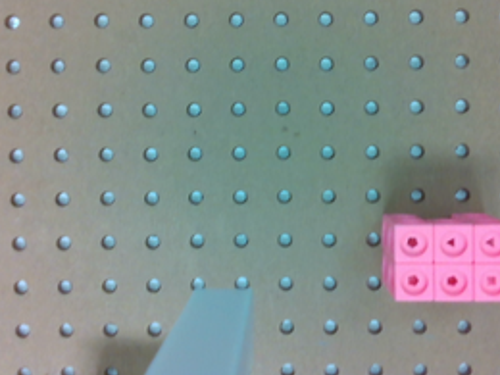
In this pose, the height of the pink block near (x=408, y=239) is 4.0 centimeters.
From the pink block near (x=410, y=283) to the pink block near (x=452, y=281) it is 2.1 centimeters.
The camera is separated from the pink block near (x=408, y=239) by 30.4 centimeters.
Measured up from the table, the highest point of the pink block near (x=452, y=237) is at 4.0 centimeters.
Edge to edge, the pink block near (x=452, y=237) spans 1.8 centimeters.
